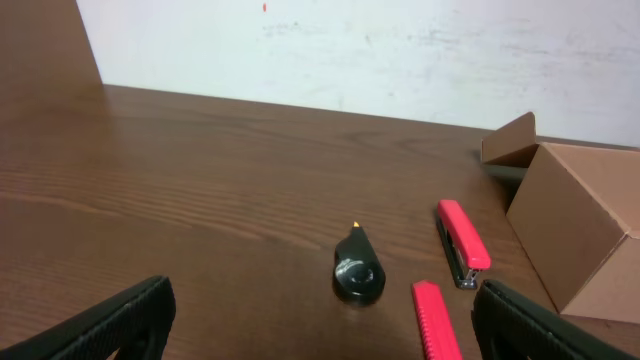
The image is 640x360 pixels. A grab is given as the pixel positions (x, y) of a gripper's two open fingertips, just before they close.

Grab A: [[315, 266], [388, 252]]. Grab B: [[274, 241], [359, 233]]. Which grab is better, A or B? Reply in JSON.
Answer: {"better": "A", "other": "finger_hits_object"}

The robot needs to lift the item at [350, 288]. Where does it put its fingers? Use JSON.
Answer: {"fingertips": [[323, 263], [380, 255]]}

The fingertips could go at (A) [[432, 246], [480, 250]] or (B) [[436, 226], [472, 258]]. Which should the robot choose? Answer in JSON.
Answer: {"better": "A", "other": "finger_hits_object"}

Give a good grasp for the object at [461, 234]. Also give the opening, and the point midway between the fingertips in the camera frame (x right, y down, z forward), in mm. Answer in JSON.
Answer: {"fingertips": [[442, 267], [489, 272]], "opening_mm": 43, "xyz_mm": [132, 82, 297]}

